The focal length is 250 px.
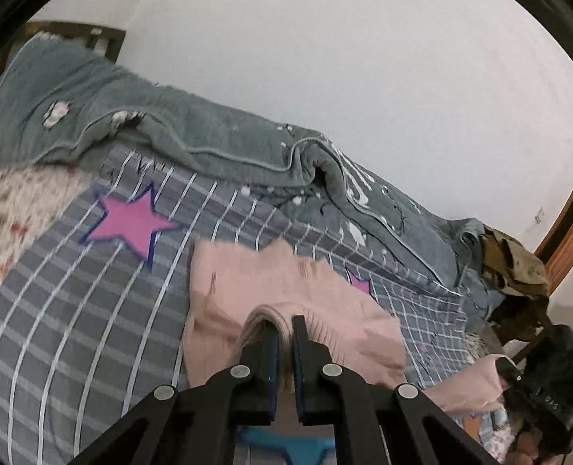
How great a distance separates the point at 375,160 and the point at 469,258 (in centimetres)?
49.6

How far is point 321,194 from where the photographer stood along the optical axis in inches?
21.94

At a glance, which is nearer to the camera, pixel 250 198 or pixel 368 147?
pixel 250 198

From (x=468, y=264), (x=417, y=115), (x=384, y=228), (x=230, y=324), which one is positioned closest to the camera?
(x=230, y=324)

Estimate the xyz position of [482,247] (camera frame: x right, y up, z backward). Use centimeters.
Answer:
(63.8, -2.8, -61.0)

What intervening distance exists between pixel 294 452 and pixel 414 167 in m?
0.988

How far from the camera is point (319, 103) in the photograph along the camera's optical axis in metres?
0.782

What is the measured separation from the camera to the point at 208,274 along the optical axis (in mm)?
323

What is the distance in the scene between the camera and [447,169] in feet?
2.839

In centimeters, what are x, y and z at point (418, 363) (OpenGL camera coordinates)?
(27.3, -25.9, -39.7)

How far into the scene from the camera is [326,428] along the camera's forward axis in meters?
0.123

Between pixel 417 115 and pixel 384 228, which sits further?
pixel 417 115

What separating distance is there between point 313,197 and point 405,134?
1.876 ft

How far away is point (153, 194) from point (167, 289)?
204mm

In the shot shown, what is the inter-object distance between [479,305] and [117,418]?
95.8cm

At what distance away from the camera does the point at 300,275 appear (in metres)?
0.439

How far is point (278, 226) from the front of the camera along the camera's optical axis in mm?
493

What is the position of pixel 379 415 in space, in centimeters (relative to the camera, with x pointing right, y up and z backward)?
(3.1, -5.8, -5.9)

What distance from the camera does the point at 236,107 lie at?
2.595 feet

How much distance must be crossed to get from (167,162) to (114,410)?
0.401 m

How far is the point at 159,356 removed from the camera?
0.672 feet

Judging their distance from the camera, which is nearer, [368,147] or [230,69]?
[230,69]

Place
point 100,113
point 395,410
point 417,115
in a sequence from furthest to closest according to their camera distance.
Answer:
point 417,115 > point 100,113 > point 395,410
